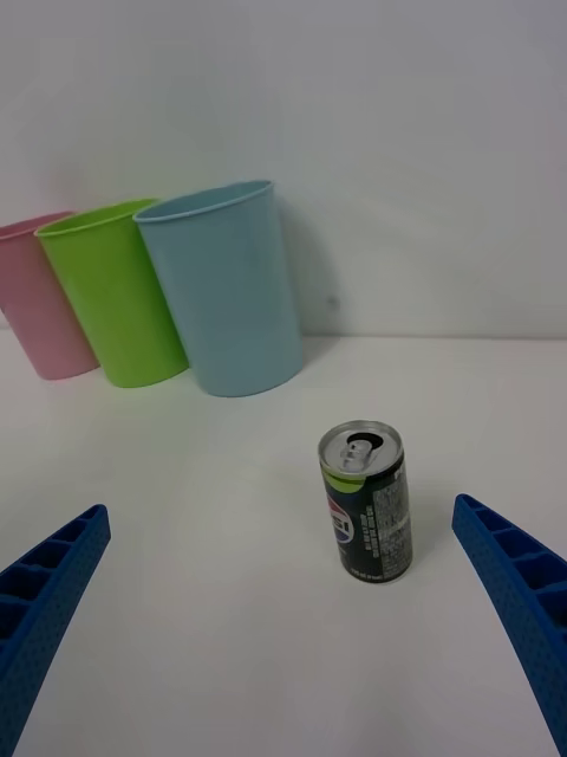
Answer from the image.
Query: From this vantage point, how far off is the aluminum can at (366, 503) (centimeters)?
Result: 27.5 cm
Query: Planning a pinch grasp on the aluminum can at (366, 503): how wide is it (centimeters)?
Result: 4.9 cm
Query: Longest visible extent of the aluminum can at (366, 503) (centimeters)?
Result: 11.0 cm
